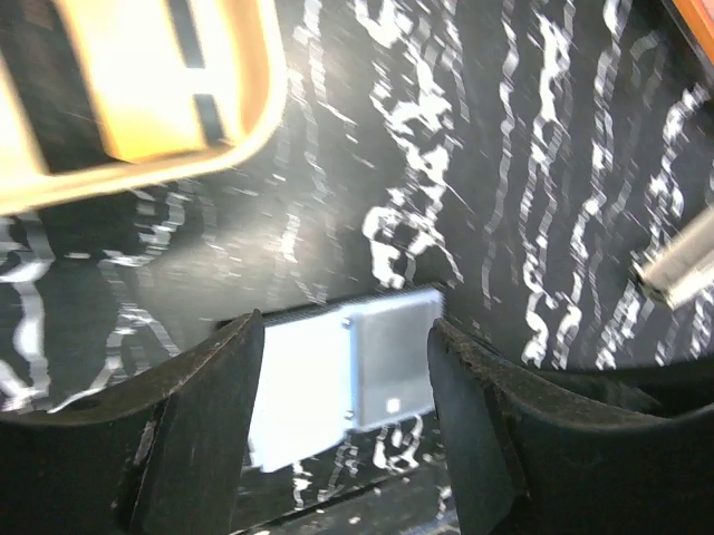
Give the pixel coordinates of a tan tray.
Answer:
(240,134)

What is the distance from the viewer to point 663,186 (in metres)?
0.385

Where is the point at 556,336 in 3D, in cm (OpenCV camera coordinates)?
(18.2, 5.8, 38.2)

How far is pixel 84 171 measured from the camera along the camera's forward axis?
18.9cm

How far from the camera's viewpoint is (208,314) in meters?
0.245

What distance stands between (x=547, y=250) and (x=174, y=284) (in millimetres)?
275

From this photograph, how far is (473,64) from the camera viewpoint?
0.269 m

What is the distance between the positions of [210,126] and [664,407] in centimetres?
26.1

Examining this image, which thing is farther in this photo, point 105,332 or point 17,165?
point 105,332

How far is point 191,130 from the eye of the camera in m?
0.197

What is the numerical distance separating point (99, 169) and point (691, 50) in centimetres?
43.7

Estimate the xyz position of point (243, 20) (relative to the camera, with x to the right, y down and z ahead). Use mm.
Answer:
(-45, -107, 185)

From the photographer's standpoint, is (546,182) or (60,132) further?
(546,182)

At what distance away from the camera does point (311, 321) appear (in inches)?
10.32

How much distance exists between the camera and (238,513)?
294 millimetres

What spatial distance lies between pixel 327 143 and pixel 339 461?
0.734 ft

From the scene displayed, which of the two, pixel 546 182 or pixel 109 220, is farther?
pixel 546 182

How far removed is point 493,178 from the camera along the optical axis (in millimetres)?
302
